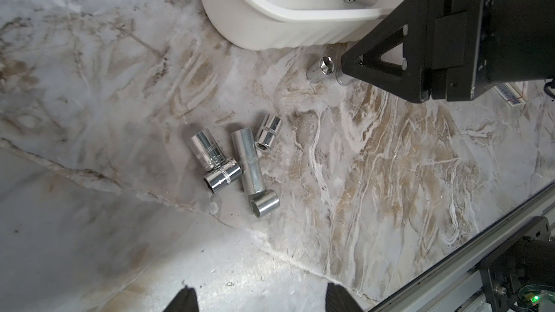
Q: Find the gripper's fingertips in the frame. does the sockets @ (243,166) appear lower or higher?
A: Higher.
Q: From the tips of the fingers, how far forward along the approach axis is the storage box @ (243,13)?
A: 11.2 centimetres.
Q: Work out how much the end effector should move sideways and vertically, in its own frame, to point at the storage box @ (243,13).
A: 1.2 centimetres left / 9.8 centimetres up.
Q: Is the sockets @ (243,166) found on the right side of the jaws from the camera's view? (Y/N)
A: N.
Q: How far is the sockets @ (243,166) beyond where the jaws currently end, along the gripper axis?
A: 9.8 centimetres.
